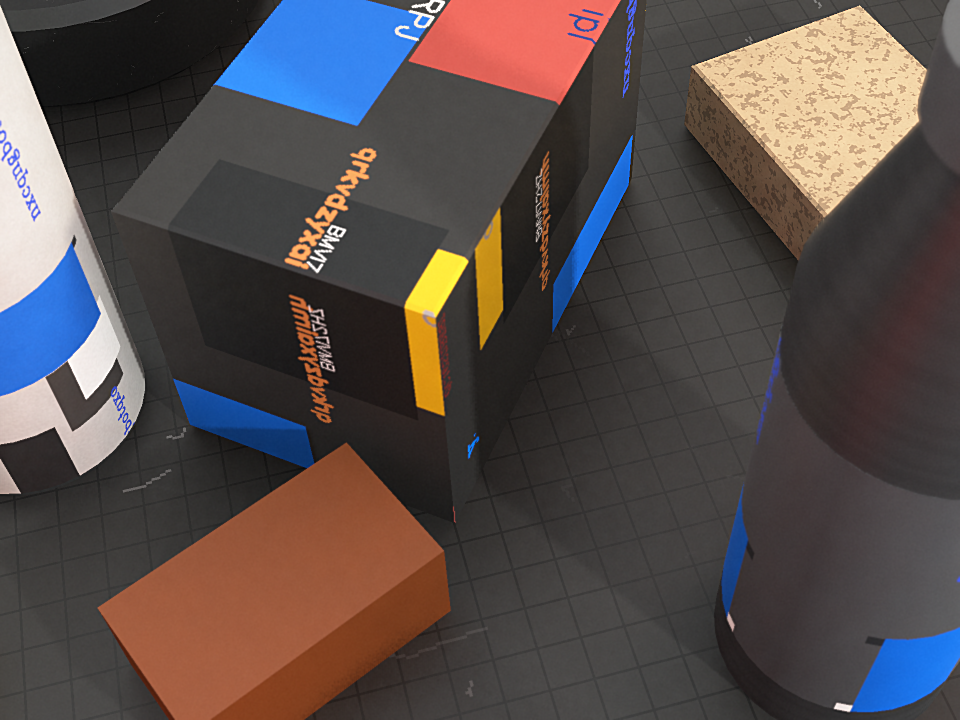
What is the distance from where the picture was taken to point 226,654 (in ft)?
0.833

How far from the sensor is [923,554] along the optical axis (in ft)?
0.673

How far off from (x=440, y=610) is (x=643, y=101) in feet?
0.560

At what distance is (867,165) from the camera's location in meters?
0.332

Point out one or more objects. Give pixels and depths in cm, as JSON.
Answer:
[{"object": "block", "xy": [284, 599], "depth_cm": 26.1}]

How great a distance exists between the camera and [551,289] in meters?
0.316

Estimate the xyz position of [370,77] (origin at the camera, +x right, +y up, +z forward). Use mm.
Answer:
(-23, 59, 278)

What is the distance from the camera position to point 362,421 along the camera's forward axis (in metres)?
0.281

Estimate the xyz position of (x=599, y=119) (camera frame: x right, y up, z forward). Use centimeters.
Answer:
(2.8, 5.6, 30.8)

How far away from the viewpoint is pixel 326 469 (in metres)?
0.278

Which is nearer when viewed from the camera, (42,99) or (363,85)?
(363,85)

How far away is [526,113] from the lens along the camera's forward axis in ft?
0.886

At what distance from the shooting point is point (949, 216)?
6.57 inches

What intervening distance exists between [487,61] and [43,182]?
94 millimetres

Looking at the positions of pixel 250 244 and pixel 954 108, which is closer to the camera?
pixel 954 108

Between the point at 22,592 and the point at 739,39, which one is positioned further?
the point at 739,39

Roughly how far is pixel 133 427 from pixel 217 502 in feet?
0.094

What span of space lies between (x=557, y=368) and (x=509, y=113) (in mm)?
77
